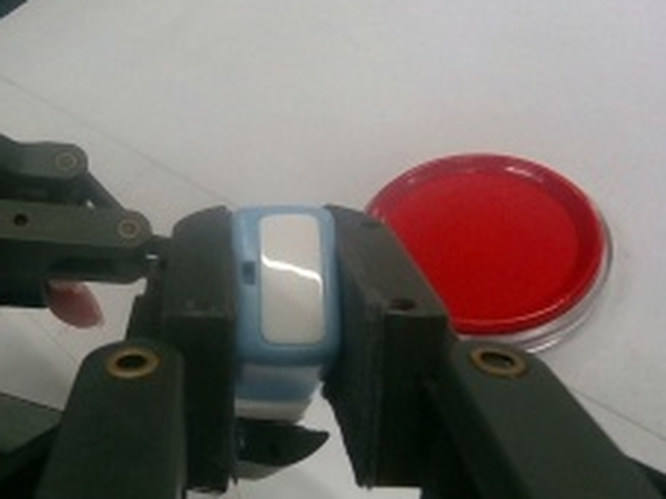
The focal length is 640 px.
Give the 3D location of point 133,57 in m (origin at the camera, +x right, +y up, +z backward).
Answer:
(-0.119, 0.115, -0.363)

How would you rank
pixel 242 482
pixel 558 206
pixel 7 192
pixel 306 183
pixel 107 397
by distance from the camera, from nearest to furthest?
pixel 107 397, pixel 7 192, pixel 242 482, pixel 558 206, pixel 306 183

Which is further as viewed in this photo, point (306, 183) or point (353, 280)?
point (306, 183)

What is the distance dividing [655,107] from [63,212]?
9.07 inches

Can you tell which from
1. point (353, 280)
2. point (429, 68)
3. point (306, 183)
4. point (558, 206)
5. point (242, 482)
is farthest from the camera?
point (429, 68)

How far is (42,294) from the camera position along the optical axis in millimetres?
145

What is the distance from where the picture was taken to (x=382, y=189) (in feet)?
0.863

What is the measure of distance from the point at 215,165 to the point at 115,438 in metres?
0.240

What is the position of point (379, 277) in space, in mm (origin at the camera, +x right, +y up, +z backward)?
(6, -4, -85)

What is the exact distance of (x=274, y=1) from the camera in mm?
373

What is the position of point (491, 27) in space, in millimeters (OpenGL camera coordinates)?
(74, 106, -317)

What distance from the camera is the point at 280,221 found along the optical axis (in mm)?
96

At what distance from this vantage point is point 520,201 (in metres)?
0.229

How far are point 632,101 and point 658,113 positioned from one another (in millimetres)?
11

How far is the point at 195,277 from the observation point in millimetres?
83

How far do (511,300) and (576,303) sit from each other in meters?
0.017

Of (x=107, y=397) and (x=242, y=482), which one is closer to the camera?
(x=107, y=397)

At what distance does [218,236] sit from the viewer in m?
0.094

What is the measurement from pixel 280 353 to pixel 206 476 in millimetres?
19

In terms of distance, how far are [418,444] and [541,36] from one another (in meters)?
0.267

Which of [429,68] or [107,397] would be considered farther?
[429,68]

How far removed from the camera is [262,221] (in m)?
0.096

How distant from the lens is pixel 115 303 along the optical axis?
246 mm
